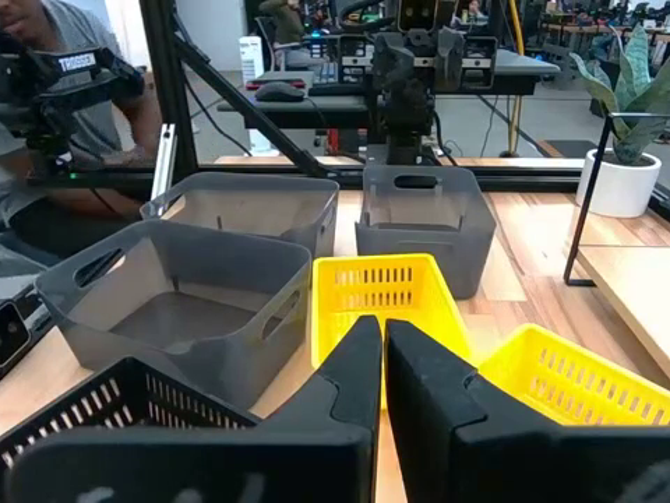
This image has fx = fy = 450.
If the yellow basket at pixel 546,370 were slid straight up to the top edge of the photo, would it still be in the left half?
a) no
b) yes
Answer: a)
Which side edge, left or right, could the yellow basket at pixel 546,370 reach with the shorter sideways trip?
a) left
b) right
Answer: b)
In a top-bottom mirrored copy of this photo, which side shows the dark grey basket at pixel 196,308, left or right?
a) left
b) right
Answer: a)
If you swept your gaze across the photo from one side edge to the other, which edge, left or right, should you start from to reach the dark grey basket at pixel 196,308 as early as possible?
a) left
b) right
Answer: a)
